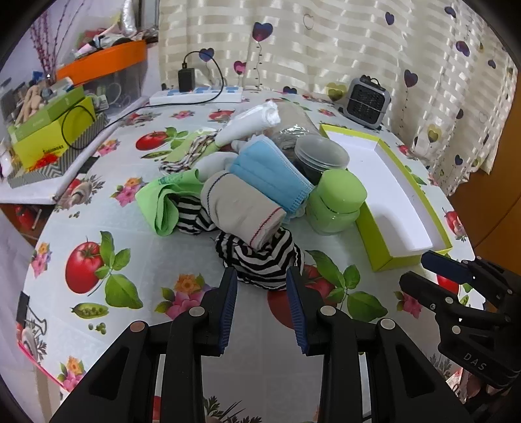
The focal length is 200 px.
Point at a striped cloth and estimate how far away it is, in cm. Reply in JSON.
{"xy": [263, 267], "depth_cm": 16.4}
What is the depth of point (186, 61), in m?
0.429
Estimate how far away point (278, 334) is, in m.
0.153
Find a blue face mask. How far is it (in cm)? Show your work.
Location: (261, 165)
Endpoints: (241, 149), (307, 197)
Apparent size = √((307 − 241)² + (197 − 149)²) = 82 px
Actual size ≈ 8.8 cm
Distance = focal length × actual size ÷ apparent size = 200 × 8.8 ÷ 82 = 21.5 cm
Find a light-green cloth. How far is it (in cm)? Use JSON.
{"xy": [160, 212], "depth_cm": 18.4}
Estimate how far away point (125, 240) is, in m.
0.190
